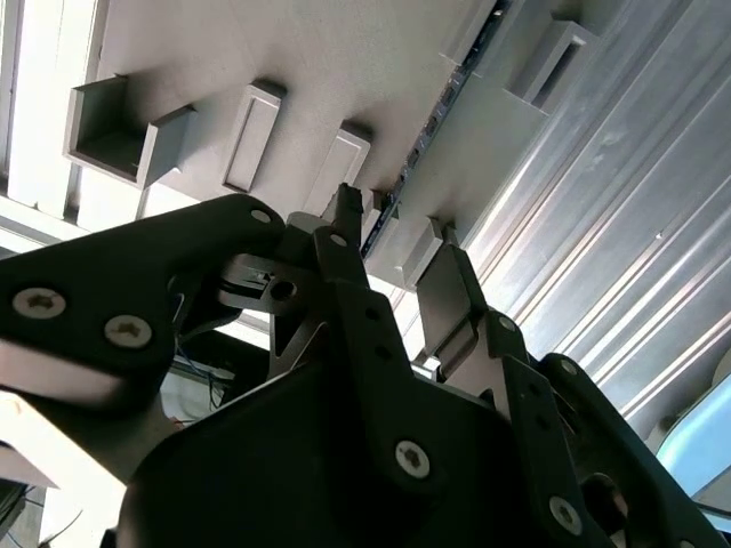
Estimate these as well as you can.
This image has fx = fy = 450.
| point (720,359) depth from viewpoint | 30 cm |
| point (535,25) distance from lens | 20 cm |
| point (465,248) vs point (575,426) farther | Point (465,248) |
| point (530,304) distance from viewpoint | 28 cm |
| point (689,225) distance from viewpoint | 25 cm |
